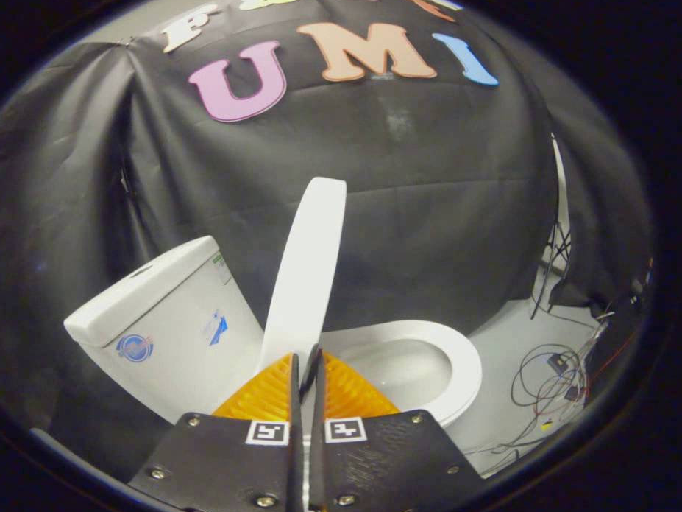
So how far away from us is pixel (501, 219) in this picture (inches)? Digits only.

8.0

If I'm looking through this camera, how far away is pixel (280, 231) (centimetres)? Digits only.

21.6

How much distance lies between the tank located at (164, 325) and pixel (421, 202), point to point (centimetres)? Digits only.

21.0

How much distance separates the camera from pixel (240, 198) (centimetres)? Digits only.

20.3

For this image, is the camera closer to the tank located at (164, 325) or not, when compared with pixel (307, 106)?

yes

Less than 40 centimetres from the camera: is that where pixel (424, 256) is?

yes

